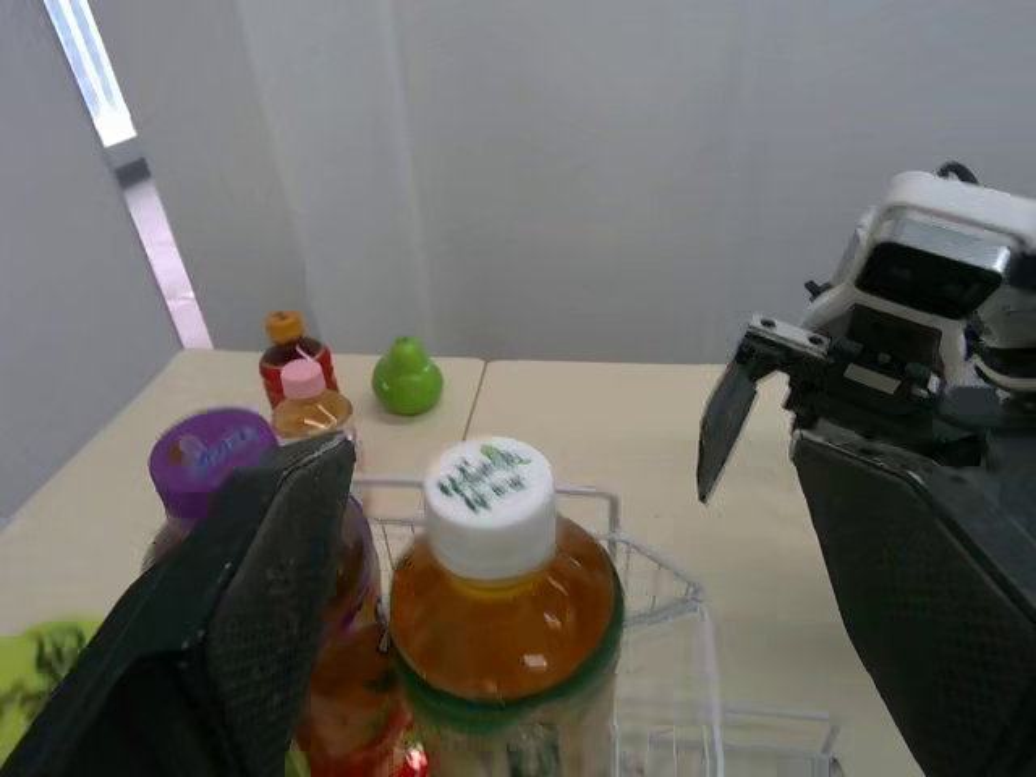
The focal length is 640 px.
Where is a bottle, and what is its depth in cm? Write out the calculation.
Position in the image: (505, 622)
Endpoints: (390, 607), (622, 607)
Span in pixels = 622 − 390 = 232 px
Real span ≈ 5.6 cm
Distance = focal length × real span / span in pixels = 640 × 5.6 / 232 = 15.4 cm
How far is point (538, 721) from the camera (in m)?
0.143
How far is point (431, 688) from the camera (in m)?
0.144
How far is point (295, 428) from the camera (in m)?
0.469
